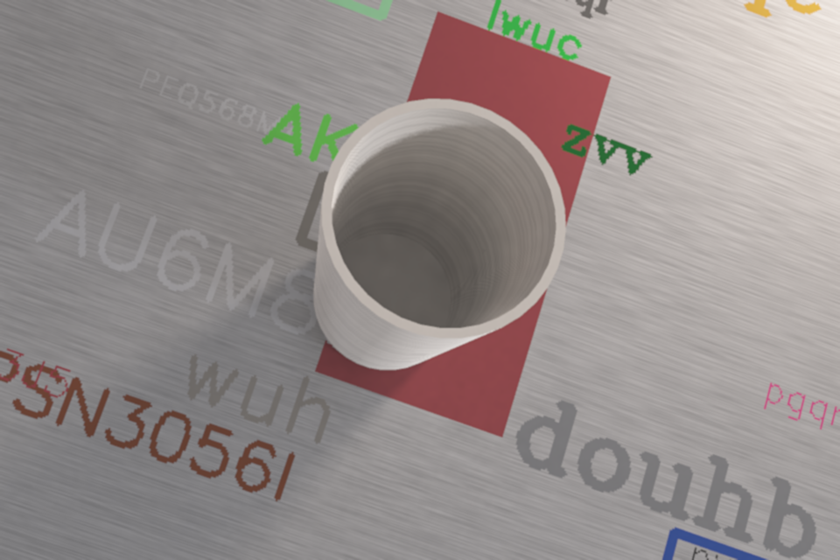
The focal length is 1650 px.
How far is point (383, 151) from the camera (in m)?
0.513
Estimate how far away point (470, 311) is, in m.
0.554
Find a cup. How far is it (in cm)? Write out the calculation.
Location: (433, 233)
Edges: (315, 273), (552, 171)
Apparent span = √((552 - 315)² + (273 - 171)²) = 258 px
Real span ≈ 8.2 cm
Distance = focal length · real span / apparent span = 1650 · 8.2 / 258 = 52.4 cm
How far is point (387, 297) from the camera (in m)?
0.580
